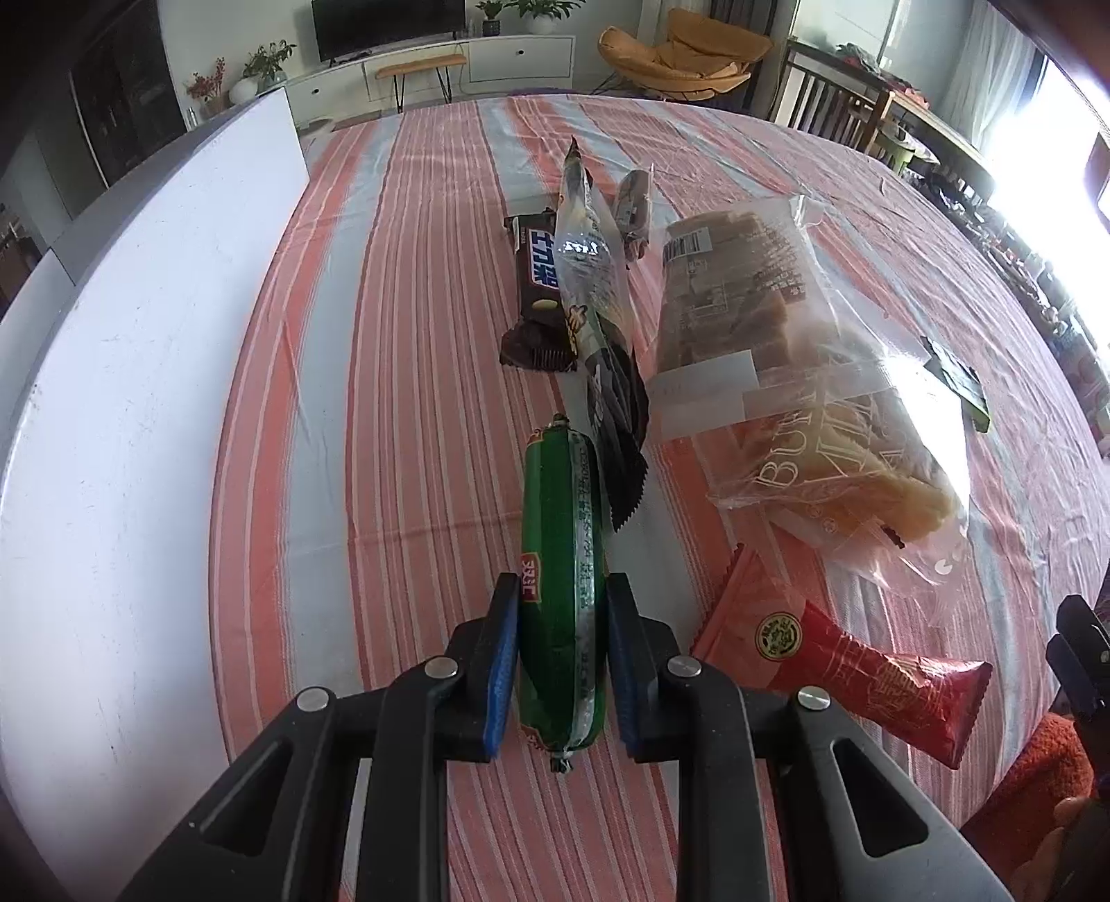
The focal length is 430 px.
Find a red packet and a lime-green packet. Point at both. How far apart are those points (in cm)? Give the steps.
Red packet: at (769, 637), depth ≈ 10.5 cm
Lime-green packet: at (560, 693), depth ≈ 9.2 cm
Offset in the image plane ≈ 5.9 cm
Depth offset = 10.5 − 9.2 = 1.3 cm
Total distance = √(offset in the image plane² + depth offset²) = √(5.9² + 1.3²) = 6.0 cm
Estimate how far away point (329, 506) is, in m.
0.136
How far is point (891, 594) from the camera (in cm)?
12.9
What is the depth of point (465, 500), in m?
0.140
